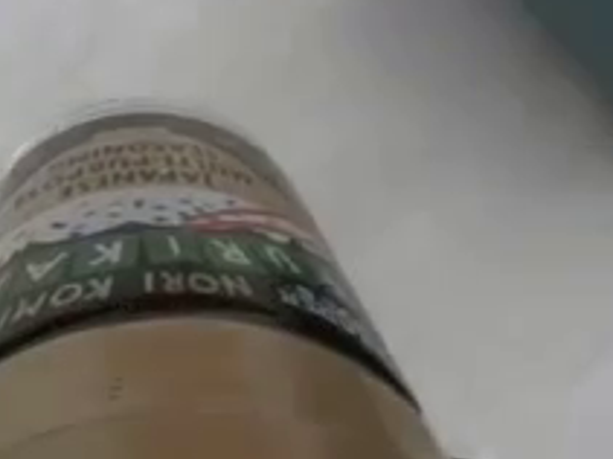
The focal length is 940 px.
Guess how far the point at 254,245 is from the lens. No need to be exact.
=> 4 inches
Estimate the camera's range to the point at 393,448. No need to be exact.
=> 3 inches
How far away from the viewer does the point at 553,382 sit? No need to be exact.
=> 12 inches
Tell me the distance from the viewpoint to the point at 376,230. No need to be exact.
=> 11 inches
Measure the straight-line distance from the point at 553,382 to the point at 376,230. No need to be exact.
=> 3 inches
